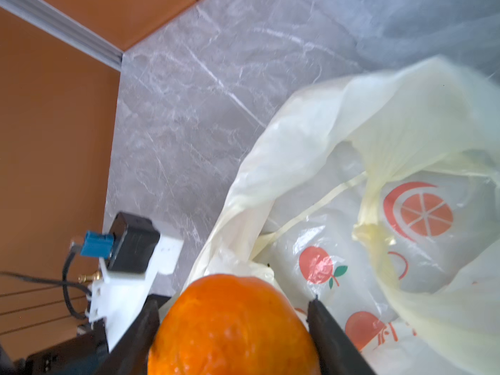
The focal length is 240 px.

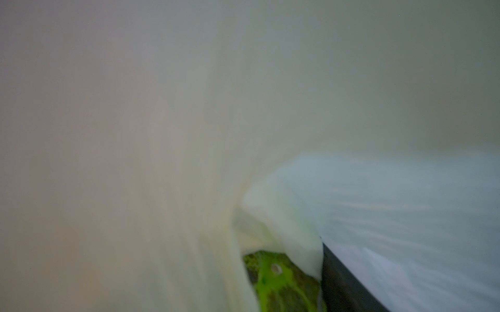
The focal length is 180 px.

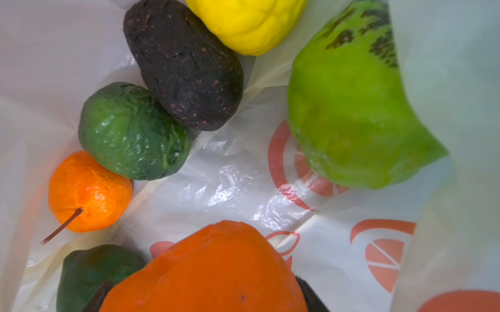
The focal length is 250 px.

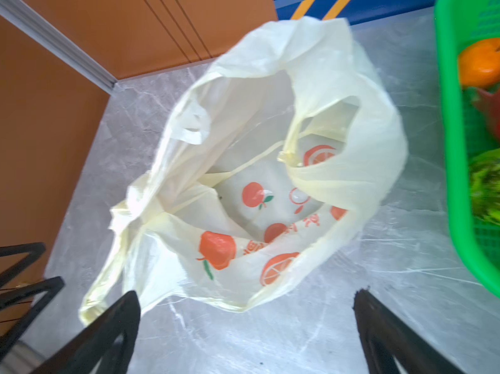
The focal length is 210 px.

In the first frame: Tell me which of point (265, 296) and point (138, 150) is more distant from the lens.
point (138, 150)
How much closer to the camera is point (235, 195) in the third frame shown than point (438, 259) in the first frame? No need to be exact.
0.07 m
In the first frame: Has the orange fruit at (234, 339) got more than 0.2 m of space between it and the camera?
no
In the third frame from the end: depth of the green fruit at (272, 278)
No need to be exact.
0.08 m
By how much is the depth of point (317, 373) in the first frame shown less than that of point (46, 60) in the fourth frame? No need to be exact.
0.51 m
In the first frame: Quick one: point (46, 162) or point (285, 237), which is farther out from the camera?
point (46, 162)
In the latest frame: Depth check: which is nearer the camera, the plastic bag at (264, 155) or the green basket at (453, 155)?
the green basket
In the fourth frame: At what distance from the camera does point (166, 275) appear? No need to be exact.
0.24 m
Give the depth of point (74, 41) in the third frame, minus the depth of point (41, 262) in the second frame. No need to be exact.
0.07 m
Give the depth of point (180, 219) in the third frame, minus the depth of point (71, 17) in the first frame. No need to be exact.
-0.39 m
